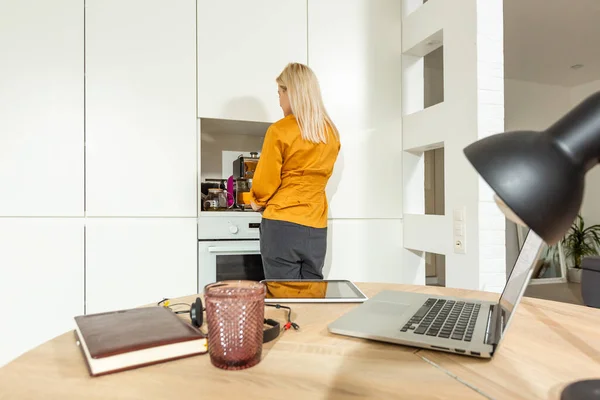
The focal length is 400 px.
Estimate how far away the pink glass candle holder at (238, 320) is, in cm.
53.9
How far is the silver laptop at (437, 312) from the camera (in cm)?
68.7
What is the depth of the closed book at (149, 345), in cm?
56.8
